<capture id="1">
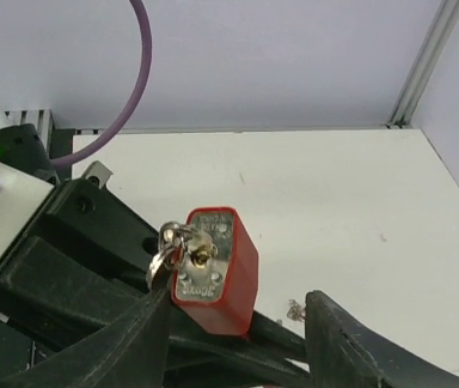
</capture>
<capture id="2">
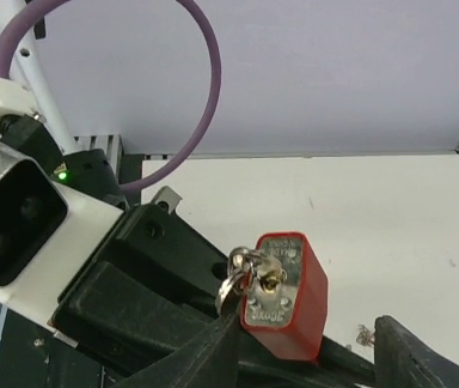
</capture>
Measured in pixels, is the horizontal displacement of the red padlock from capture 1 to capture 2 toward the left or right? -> right
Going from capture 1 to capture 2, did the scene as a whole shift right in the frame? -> yes
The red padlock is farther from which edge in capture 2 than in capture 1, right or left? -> left
